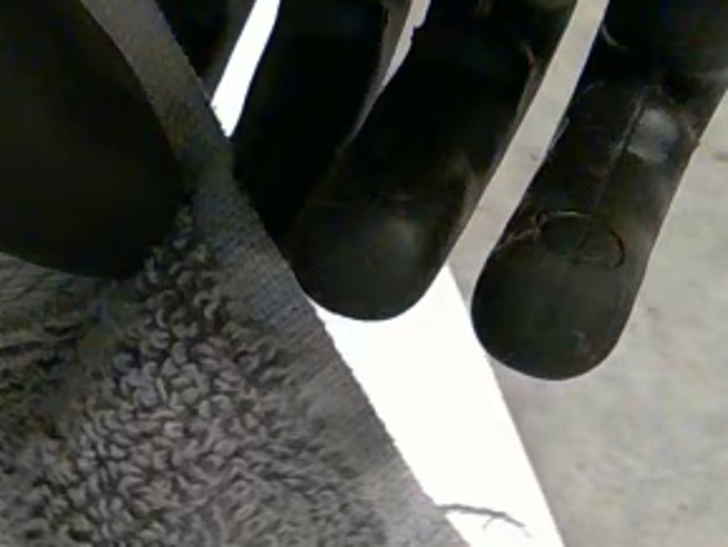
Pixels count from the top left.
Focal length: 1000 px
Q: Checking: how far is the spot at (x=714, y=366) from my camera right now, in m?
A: 0.497 meters
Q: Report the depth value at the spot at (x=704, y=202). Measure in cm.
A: 49.7 centimeters
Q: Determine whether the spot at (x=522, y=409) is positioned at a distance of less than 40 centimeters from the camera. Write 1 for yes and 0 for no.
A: 0
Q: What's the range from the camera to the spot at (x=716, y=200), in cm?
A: 49.6 centimeters
